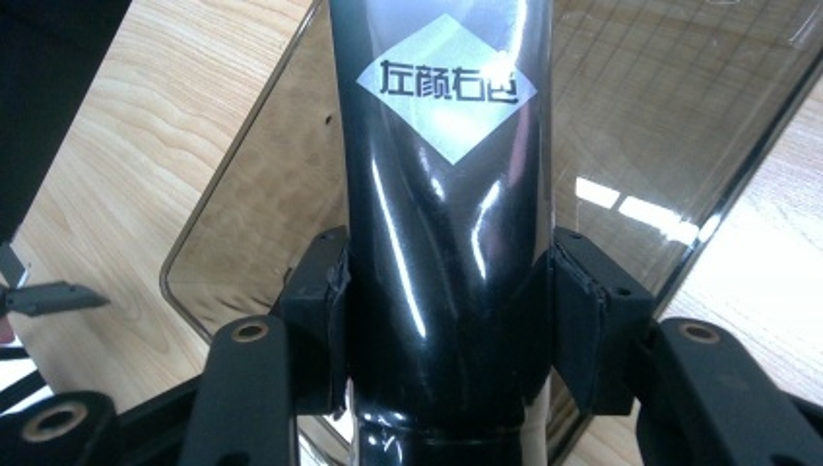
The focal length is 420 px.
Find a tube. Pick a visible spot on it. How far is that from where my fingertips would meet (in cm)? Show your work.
Where the fingertips would meet: pixel (444, 257), depth ≈ 11.2 cm
Tube: pixel (443, 61), depth ≈ 7.3 cm
Ahead = object depth - fingertip depth = 7.3 - 11.2 = -3.9 cm
Right of the fingertips ≈ -0.3 cm
Down from the fingertips ≈ -3.6 cm
Distance = √(ahead² + right² + down²) = √((-3.9)² + (-0.3)² + (-3.6)²) = 5.3 cm
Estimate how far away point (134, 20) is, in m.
0.340
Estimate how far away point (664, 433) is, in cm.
6.2
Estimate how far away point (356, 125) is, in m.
0.076
